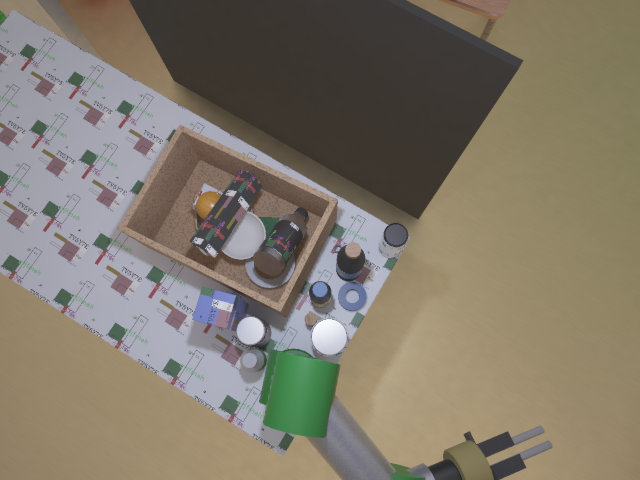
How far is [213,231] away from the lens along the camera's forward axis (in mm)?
1073

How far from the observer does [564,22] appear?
2.380 m

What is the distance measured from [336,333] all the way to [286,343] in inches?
5.84

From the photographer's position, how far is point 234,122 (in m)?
2.299

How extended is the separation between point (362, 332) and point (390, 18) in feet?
4.206

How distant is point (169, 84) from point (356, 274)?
1584 millimetres

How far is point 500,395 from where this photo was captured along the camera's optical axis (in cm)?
204.5

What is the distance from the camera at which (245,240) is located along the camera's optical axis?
1.203m

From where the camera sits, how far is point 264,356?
3.818ft

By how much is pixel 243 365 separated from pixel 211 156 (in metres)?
0.476

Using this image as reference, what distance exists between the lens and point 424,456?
6.568ft

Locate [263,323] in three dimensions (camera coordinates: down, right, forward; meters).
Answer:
(0.175, -0.119, 1.124)

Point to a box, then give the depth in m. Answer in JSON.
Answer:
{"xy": [226, 213], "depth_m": 1.091}

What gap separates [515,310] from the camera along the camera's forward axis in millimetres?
2113

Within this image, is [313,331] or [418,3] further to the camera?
[418,3]

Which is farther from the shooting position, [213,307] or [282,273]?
[282,273]

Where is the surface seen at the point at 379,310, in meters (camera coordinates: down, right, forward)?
(0.279, 0.236, 2.120)

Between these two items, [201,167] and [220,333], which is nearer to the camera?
[220,333]
